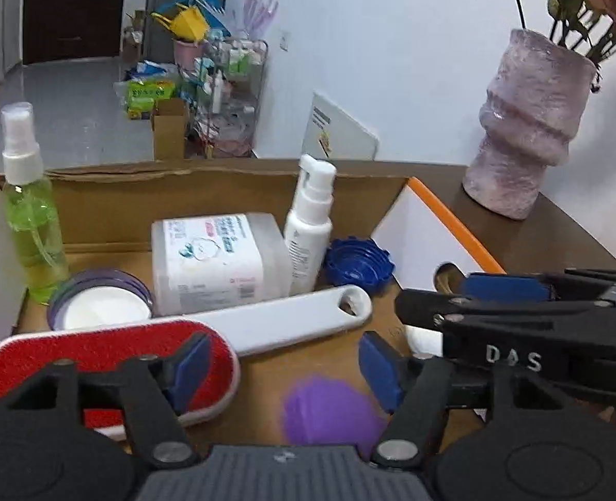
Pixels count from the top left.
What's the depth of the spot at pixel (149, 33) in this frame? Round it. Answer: 228 centimeters
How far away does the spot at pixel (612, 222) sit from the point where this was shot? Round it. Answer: 49 centimeters
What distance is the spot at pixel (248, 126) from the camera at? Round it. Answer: 192 centimeters
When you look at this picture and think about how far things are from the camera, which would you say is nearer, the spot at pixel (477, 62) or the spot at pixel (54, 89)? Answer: the spot at pixel (477, 62)
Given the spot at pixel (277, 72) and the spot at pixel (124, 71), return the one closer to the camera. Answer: the spot at pixel (277, 72)
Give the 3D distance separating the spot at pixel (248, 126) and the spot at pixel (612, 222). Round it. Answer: 175 centimeters
